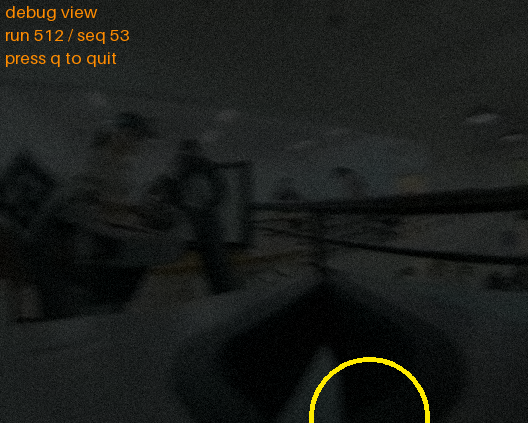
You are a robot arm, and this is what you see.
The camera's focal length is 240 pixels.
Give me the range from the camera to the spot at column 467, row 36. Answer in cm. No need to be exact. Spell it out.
Two hundred twenty-eight centimetres.
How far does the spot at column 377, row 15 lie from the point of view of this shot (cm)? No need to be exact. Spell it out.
Two hundred forty-one centimetres.
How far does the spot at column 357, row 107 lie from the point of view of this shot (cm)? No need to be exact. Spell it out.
Three hundred eighty-six centimetres.
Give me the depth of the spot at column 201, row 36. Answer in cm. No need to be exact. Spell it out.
Two hundred sixty centimetres.
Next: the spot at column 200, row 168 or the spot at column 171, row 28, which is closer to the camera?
The spot at column 200, row 168.
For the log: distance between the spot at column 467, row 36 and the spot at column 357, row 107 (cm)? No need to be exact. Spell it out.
Two hundred thirty-two centimetres.
